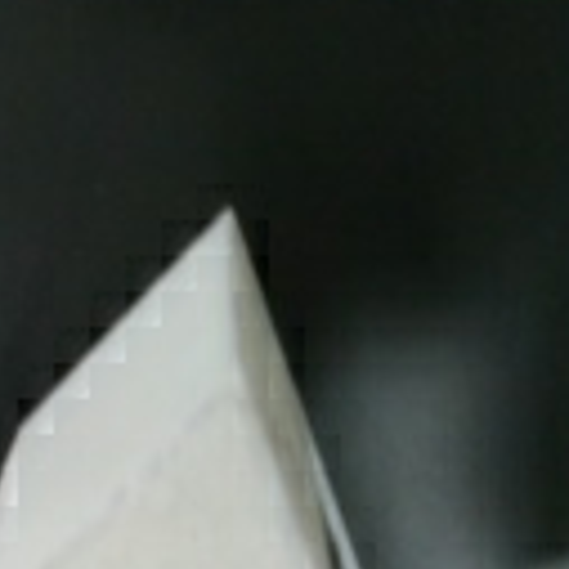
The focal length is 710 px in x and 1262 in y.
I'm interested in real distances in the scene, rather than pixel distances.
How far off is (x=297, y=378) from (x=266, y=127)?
0.060 ft

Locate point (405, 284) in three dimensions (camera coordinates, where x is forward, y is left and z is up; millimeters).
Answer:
(87, -15, 0)

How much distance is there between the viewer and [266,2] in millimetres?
80

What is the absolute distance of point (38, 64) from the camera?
7.9 cm

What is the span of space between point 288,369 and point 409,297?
16 mm

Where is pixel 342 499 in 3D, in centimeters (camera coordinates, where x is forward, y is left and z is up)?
(9.2, -0.8, -1.6)

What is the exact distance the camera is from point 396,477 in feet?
0.301

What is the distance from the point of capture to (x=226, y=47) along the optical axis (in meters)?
0.081

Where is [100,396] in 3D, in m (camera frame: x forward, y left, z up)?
(0.065, 0.017, -0.006)

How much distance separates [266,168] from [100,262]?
21mm

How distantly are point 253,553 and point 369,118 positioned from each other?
37 millimetres

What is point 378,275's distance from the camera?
87 millimetres

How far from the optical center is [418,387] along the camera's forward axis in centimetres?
9.0

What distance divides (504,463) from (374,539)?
0.018 metres

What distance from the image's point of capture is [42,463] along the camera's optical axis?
0.064 metres

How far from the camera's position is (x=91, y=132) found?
0.081m

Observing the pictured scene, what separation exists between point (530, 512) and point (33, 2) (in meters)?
0.072

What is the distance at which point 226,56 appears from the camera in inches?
3.18
